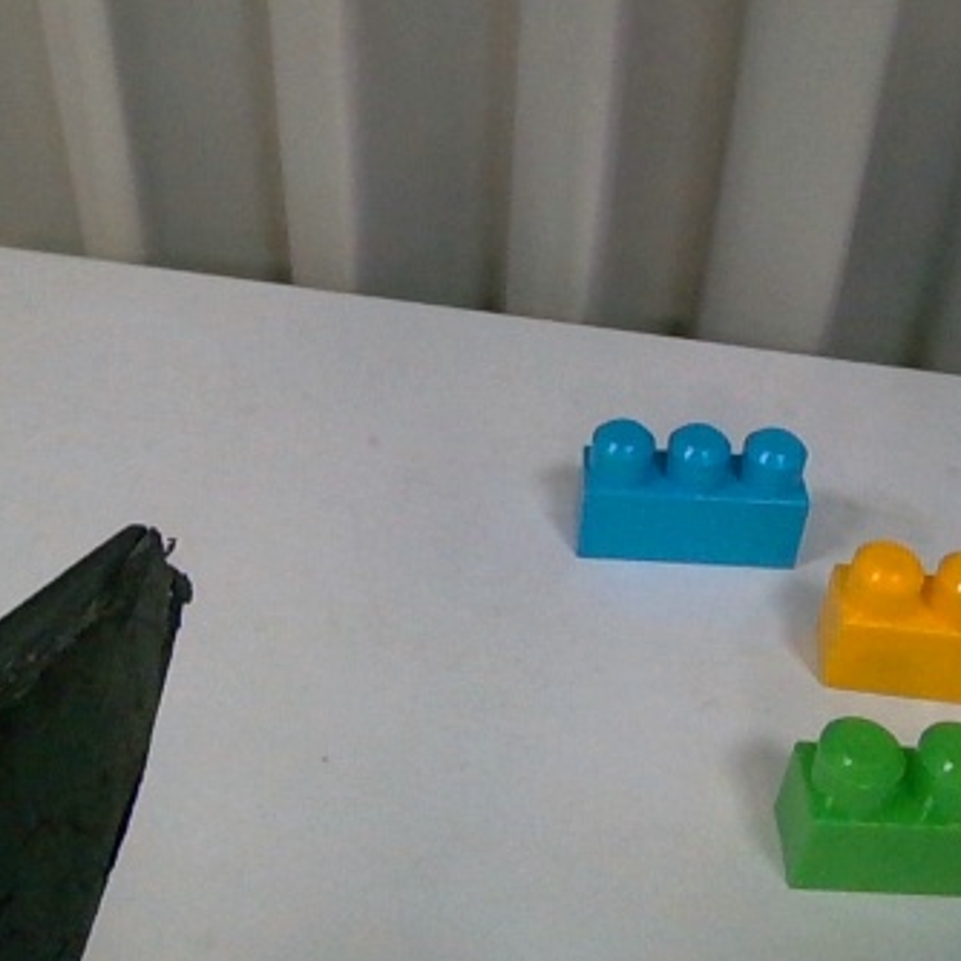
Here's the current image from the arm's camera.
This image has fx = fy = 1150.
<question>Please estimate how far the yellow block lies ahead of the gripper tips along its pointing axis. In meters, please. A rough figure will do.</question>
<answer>0.25 meters</answer>
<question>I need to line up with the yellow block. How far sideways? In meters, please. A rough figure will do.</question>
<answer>right 0.14 meters</answer>
